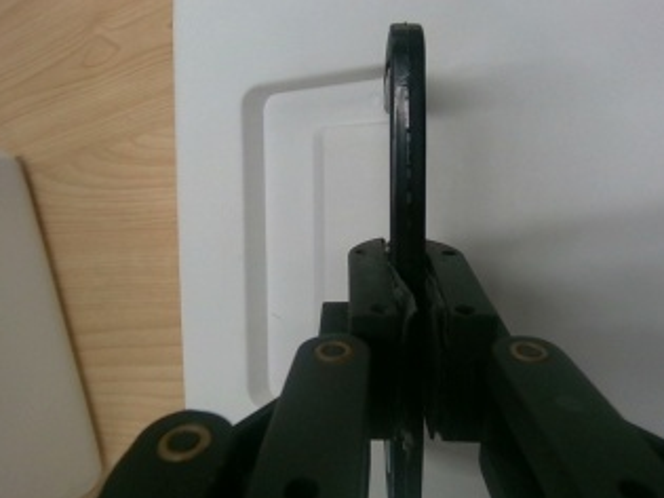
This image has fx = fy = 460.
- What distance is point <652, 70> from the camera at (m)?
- 0.135 metres.
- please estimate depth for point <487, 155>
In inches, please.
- 6.3 inches.
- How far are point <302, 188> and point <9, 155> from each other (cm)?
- 20.9 centimetres.
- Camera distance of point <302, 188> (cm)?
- 19.8 centimetres.
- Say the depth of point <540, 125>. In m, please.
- 0.152 metres.
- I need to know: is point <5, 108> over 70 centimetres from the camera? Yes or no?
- No.
